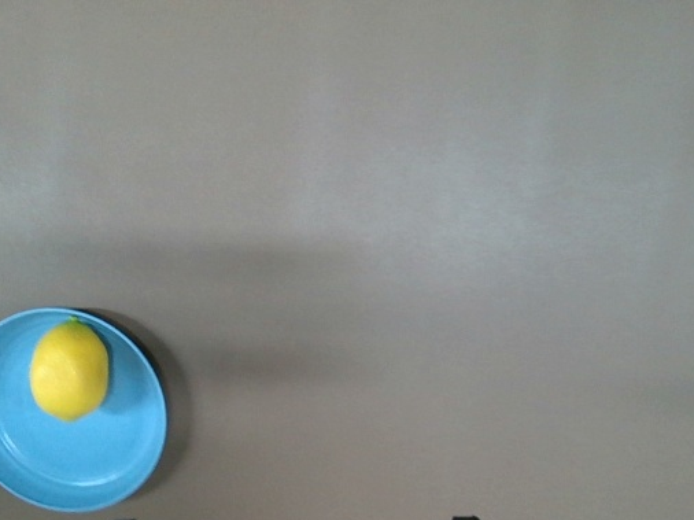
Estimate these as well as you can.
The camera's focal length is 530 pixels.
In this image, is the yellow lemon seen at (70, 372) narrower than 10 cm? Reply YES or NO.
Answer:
YES
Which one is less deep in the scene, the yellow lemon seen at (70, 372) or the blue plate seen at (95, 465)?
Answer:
The yellow lemon
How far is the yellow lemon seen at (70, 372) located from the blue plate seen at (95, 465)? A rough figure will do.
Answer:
Approximately 12 cm
